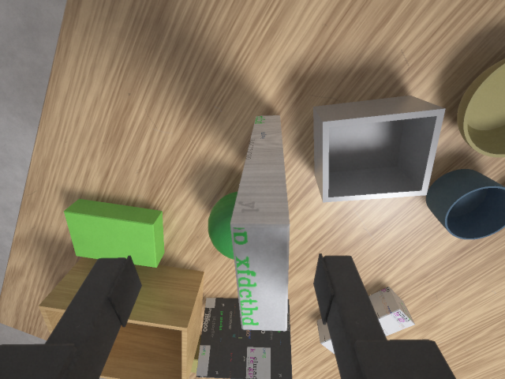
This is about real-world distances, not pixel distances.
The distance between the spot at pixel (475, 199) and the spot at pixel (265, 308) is 22.0 centimeters.
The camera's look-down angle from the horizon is 60°.
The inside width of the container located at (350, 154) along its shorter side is 5.0 centimeters.
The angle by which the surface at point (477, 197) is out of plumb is 90°.
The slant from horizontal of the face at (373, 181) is 90°.
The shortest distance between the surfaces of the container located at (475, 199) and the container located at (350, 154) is 3.2 centimeters.
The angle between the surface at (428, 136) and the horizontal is 88°.
